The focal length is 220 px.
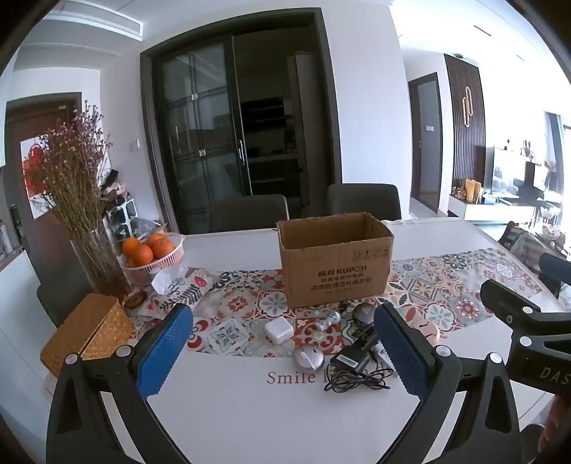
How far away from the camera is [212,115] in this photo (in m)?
1.511

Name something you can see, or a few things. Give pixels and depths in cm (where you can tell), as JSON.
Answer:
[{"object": "woven tissue box", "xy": [87, 334]}, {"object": "open cardboard box", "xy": [335, 262], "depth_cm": 42.2}, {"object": "white charger cube", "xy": [279, 331], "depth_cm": 38.7}, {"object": "silver round case", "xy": [309, 358], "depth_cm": 32.7}]

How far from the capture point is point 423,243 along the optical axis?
65.4cm

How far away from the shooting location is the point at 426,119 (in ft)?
9.208

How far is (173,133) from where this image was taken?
1574 millimetres

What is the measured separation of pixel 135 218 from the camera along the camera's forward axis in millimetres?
1706

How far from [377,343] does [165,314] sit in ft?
1.478

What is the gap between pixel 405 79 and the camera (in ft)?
3.788

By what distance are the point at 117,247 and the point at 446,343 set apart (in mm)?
2403

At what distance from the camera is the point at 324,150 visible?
1696 millimetres

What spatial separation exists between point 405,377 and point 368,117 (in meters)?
1.718

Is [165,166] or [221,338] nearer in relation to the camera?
[221,338]

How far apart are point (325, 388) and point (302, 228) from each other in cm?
36.9

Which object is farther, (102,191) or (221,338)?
(102,191)

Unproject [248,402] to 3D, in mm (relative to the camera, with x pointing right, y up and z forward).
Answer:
(-55, -258, 285)

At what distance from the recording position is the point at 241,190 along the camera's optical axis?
179.4cm

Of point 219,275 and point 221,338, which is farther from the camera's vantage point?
point 219,275

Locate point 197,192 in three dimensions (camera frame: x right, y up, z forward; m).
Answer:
(-0.770, 0.454, 1.827)
